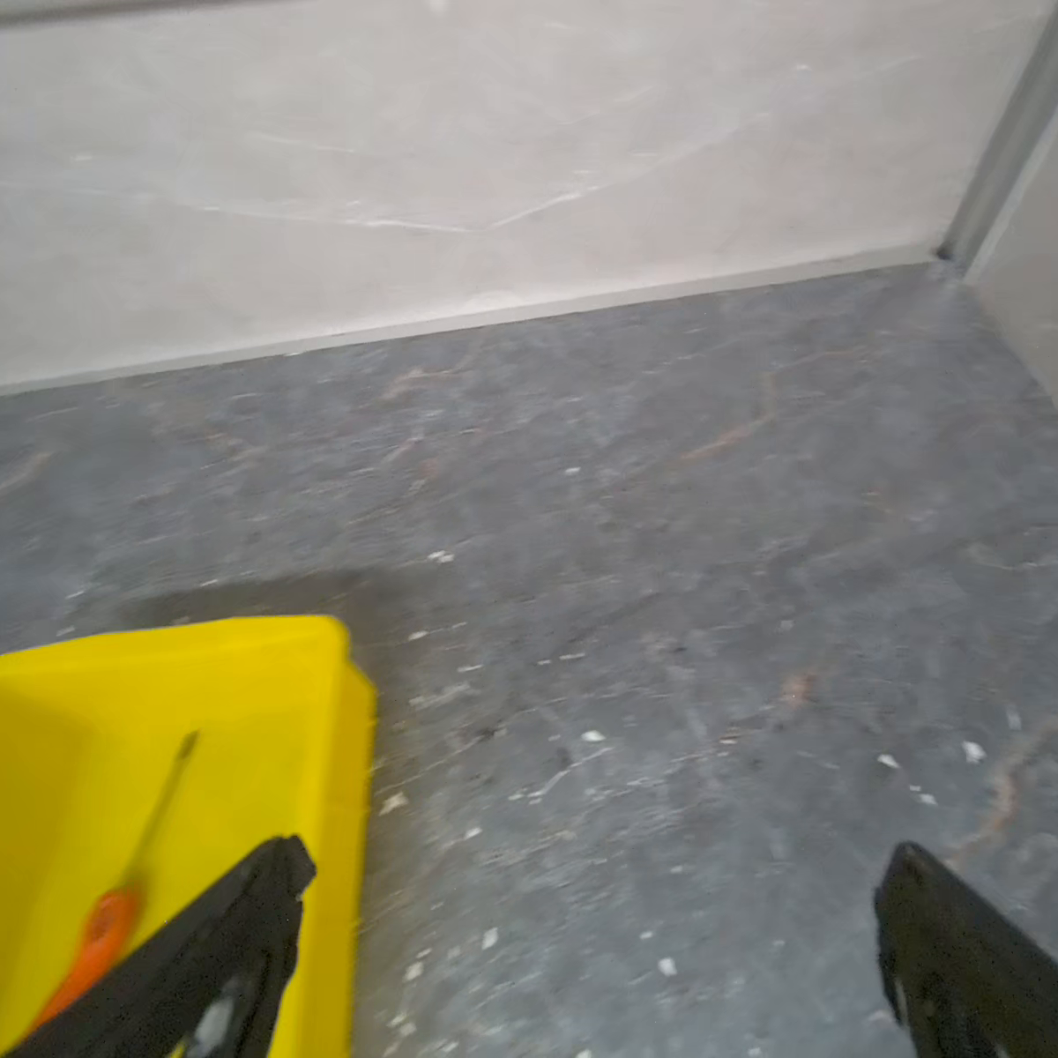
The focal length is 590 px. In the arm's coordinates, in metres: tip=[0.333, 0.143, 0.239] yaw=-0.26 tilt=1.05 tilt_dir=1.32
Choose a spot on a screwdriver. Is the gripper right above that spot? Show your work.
Screwdriver: at (113, 916)
Spot straight below the gripper: (609, 919)
Gap right in the picture: about -0.239 m
Gap up in the picture: about 0.004 m
Picture right, in the arm's axes = (cos(yaw), sin(yaw)) = (cos(-0.26), sin(-0.26)) = (0.966, -0.257)
Picture up, in the arm's axes = (-sin(yaw), cos(yaw)) = (0.257, 0.966)
Move = gap right * picture right + gap up * picture up = -0.239 * (0.966, -0.257) + 0.004 * (0.257, 0.966) = (-0.230, 0.065) m
Target = tip + move = (0.333, 0.143) + (-0.230, 0.065) = (0.103, 0.208) m
Distance to move = sqrt((-0.230)^2 + 0.065^2) = 0.239 m
Lined up (within 0.02 m)? 0.239 >= 0.02, so no
